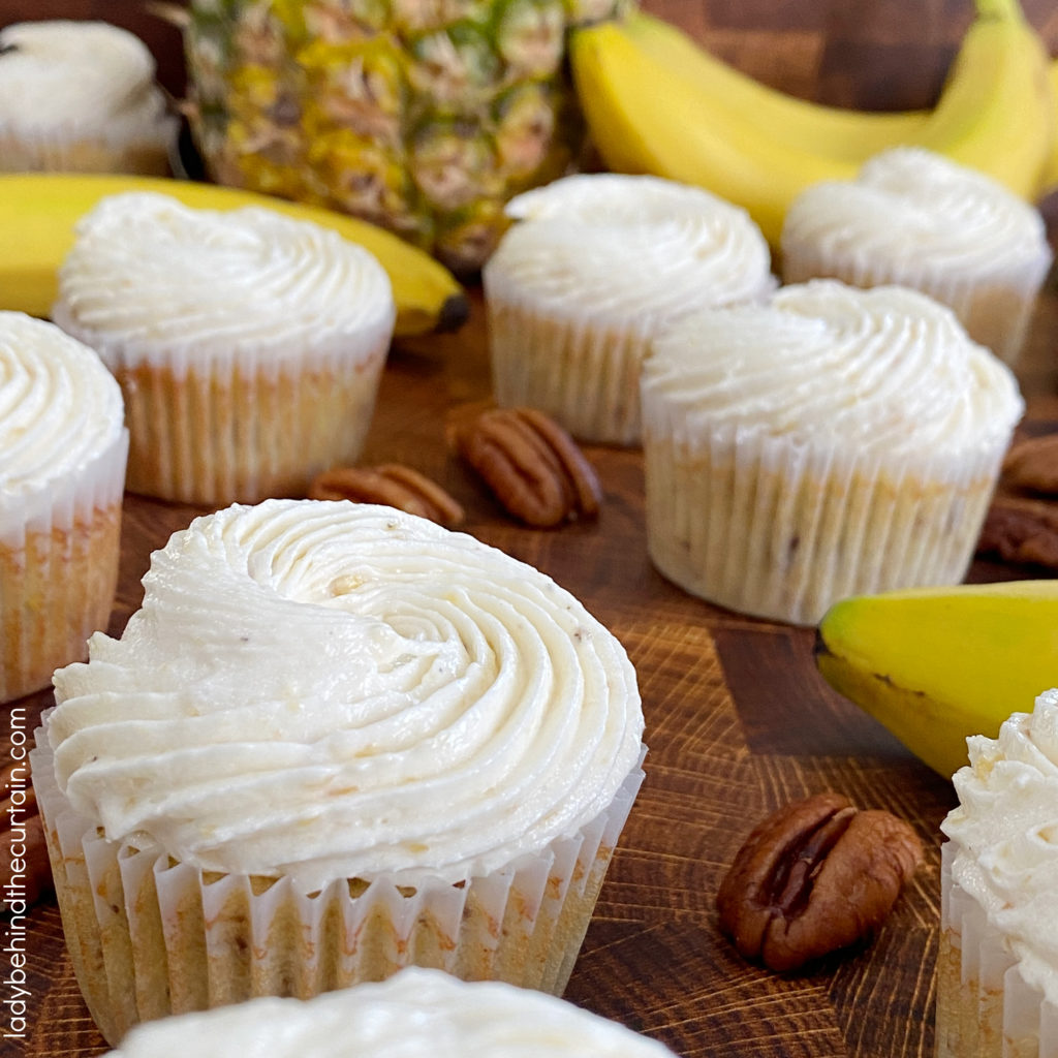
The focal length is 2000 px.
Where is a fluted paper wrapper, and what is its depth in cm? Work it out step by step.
Pixel: (292, 932)
Endpoints: (63, 924), (588, 915)
Apparent size = sqrt((588 - 63)^2 + (924 - 915)^2) = 525 px
Real size ≈ 5.9 cm
Distance from the camera = focal length * real size / apparent size = 2000 * 5.9 / 525 = 22.5 cm
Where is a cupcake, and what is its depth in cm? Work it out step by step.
Pixel: (332, 766)
Endpoints: (48, 838), (635, 690)
Apparent size = sqrt((635 - 48)^2 + (838 - 690)^2) = 605 px
Real size ≈ 6.8 cm
Distance from the camera = focal length * real size / apparent size = 2000 * 6.8 / 605 = 22.5 cm
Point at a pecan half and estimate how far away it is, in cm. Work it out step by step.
Pixel: (813, 880)
Endpoints: (724, 933), (907, 826)
Apparent size = sqrt((907 - 724)^2 + (933 - 826)^2) = 212 px
Real size ≈ 2.7 cm
Distance from the camera = focal length * real size / apparent size = 2000 * 2.7 / 212 = 25.5 cm
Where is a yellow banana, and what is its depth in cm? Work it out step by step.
Pixel: (773, 101)
Endpoints: (628, 30), (906, 142)
Apparent size = sqrt((906 - 628)^2 + (142 - 30)^2) = 300 px
Real size ≈ 7.2 cm
Distance from the camera = focal length * real size / apparent size = 2000 * 7.2 / 300 = 48.0 cm
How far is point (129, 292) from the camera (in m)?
0.332
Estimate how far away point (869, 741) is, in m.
0.298
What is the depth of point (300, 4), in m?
0.395
